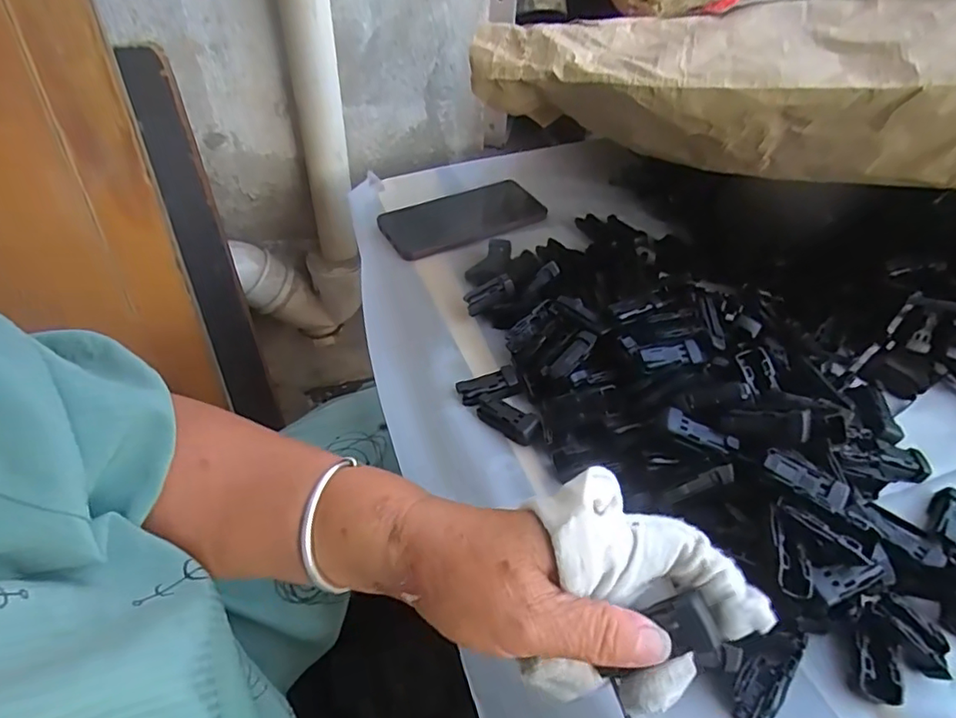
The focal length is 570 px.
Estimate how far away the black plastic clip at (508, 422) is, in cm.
40.5
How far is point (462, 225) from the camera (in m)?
0.583
